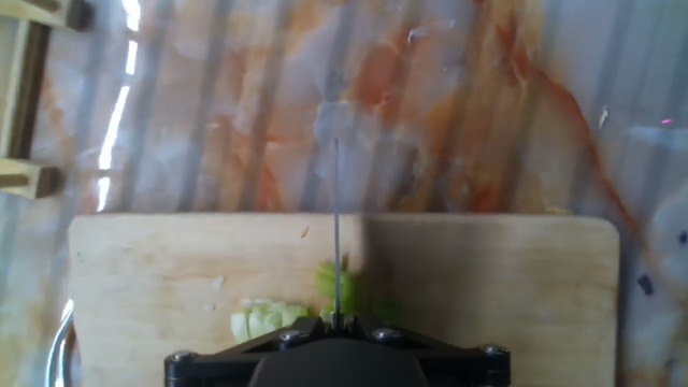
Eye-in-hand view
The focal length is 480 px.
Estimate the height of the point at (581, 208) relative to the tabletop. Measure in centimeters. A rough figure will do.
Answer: It's 0 cm up.
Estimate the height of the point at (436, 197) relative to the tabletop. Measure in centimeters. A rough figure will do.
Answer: Its height is 0 cm.
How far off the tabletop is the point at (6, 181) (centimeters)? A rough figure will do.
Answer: Its height is 3 cm.
